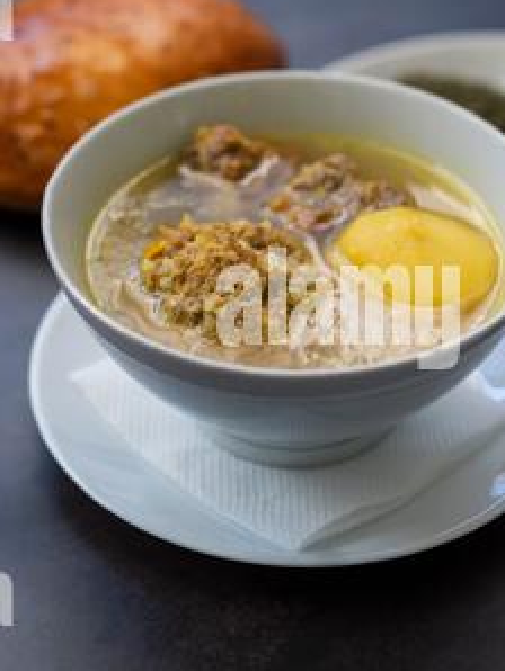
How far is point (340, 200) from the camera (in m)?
0.743
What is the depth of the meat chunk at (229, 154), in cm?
74.8
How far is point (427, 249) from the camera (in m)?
0.712
